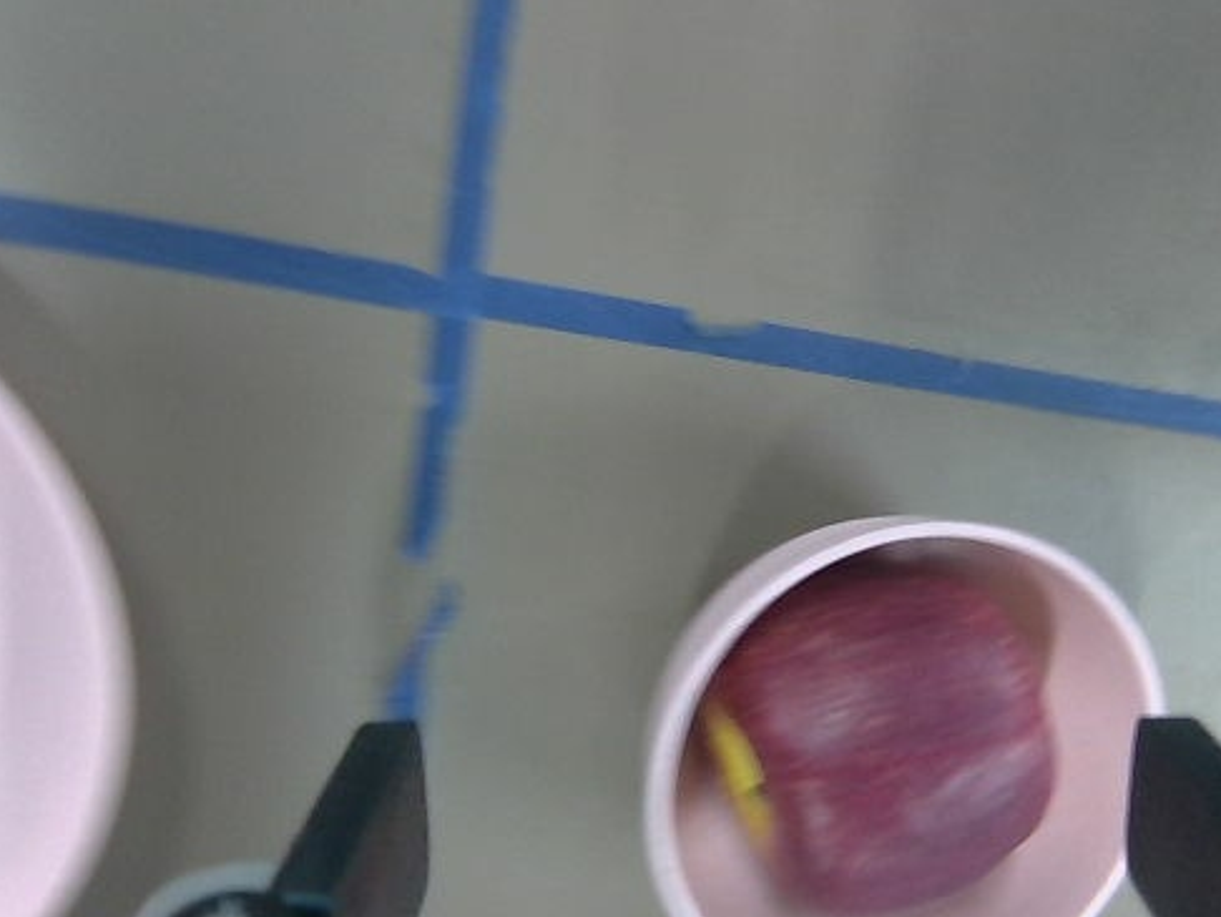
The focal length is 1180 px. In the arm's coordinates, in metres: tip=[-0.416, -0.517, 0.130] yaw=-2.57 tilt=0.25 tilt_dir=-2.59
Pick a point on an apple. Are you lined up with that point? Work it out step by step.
Apple: pixel (878, 739)
Spot straight below the gripper: (616, 522)
Gap right in the picture ≈ 0.044 m
Gap up in the picture ≈ -0.035 m
Picture right, in the arm's axes = (cos(yaw), sin(yaw)) = (cos(-2.57), sin(-2.57)) = (-0.841, -0.541)
Picture up, in the arm's axes = (-sin(yaw), cos(yaw)) = (0.541, -0.841)
Move = gap right * picture right + gap up * picture up = 0.044 * (-0.841, -0.541) + (-0.035) * (0.541, -0.841) = (-0.056, 0.006) m
Goal = tip + move = (-0.416, -0.517) + (-0.056, 0.006) = (-0.472, -0.511) m
Length of the move = sqrt((-0.056)^2 + 0.006^2) = 0.056 m
Lined up (within 0.02 m)? 0.056 >= 0.02, so no
